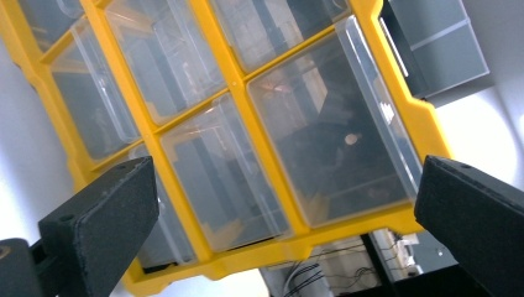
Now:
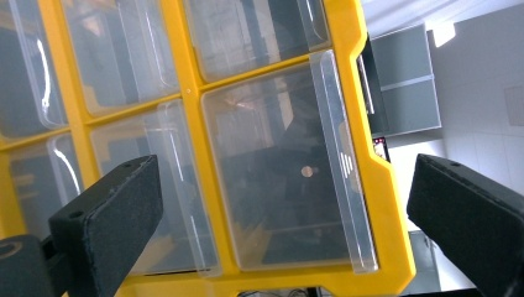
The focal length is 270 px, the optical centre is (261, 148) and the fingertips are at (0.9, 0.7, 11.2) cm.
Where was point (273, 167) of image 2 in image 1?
[320, 140]
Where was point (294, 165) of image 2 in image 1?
[338, 135]
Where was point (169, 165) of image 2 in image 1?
[234, 155]
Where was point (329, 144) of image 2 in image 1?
[368, 98]
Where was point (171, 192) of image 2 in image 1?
[238, 178]
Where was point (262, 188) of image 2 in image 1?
[315, 160]
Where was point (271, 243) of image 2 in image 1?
[331, 204]
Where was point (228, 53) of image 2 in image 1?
[255, 46]
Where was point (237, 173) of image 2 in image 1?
[292, 151]
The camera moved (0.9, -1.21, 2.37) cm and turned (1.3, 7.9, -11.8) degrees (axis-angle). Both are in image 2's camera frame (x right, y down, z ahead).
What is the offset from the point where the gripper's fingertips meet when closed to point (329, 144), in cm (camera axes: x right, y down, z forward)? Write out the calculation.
Same point in image 1: (368, 98)
Lens distortion: small
Corrected for the turn = (368, 98) rotated by (-1.3, -7.9, 11.8) degrees = (334, 124)
Disparity in y = 124 - 144 = -20 px
Pixels from centre = 124 - 148 = -24 px
Depth = (focal length · move down - pixels from centre · move ahead) / disparity = (270 · (-1.21) - (-24) · 2.37) / (-20) = (-326.7 - (-56.88)) / (-20) = -269.82 / (-20) = 13.5 cm
Right of the camera = (x - centre x) · depth / focal length = (329 - 261) · 13.5 / 270 = 3.4 cm
Down from the camera = (y - centre y) · depth / focal length = (144 - 148) · 13.5 / 270 = -0.2 cm
From the fingertips = (right, down, depth) - fingertips = (3.4, -0.2, 13.5) - (0.9, 0.7, 11.2) = (2.5, -0.9, 2.3) cm
Is that point where the fingertips would close? no
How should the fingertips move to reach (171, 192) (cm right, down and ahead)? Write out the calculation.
Same point in image 1: (238, 178)
Lens distortion: small
Corrected for the turn = (238, 178) rotated by (-1.3, -7.9, 11.8) degrees = (193, 176)
Disparity in x = 193 - 171 = 22 px
Pixels from centre = 193 - 261 = -68 px
Depth = (focal length · move right - pixels from centre · move ahead) / disparity = (270 · 0.9 - (-68) · 2.37) / 22 = (243 - (-161.16)) / 22 = 404.16 / 22 = 18.4 cm
Right of the camera = (x - centre x) · depth / focal length = (171 - 261) · 18.4 / 270 = -6.1 cm
Down from the camera = (y - centre y) · depth / focal length = (192 - 148) · 18.4 / 270 = 3.0 cm
From the fingertips = (right, down, depth) - fingertips = (-6.1, 3.0, 18.4) - (0.9, 0.7, 11.2) = (-7.0, 2.3, 7.2) cm
Is that point where the fingertips would close? no
